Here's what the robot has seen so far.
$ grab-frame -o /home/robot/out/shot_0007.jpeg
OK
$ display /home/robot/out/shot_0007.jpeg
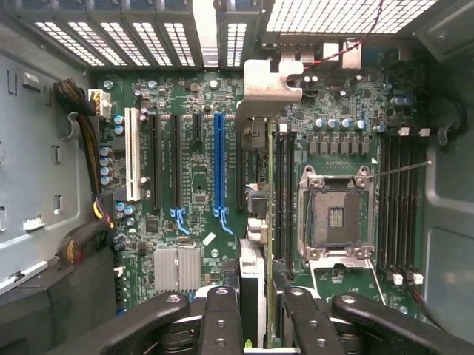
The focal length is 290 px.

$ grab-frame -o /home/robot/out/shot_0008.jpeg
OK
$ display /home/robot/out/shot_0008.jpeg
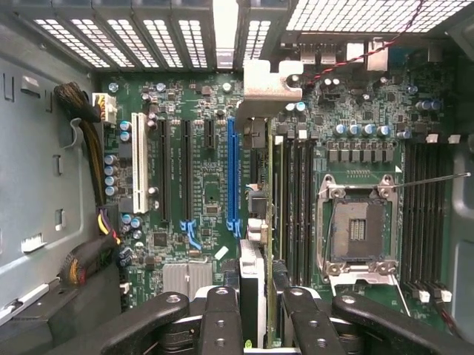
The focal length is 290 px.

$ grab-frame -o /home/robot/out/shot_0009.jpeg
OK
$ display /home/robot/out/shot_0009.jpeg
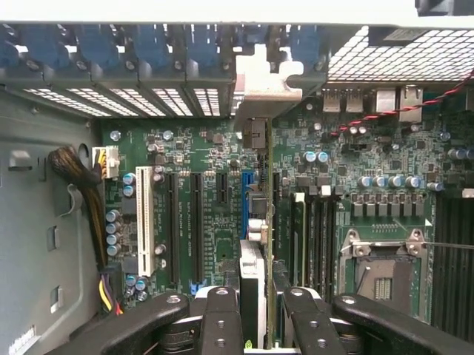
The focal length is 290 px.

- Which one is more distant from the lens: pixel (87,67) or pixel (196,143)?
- pixel (196,143)
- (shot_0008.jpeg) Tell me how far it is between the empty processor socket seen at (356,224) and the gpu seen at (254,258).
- ~16.5 cm
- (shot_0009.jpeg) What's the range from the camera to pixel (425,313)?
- ~24.8 cm
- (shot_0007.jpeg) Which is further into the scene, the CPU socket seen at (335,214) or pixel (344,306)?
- the CPU socket seen at (335,214)
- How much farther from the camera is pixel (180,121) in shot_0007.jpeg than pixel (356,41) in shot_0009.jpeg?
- 14.0 cm
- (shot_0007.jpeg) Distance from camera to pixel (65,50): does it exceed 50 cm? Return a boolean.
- false
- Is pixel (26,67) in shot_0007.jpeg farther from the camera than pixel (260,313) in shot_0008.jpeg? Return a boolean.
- true
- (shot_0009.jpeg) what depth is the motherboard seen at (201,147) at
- ~23.5 cm
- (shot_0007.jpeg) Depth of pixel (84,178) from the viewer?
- ~26.2 cm
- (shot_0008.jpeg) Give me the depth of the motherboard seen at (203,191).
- ~26.4 cm
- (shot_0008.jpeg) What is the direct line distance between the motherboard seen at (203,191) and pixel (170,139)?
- ~5.6 cm
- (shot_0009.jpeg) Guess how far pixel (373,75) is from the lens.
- ~18.8 cm
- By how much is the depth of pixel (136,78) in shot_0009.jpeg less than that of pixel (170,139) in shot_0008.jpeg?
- 13.5 cm
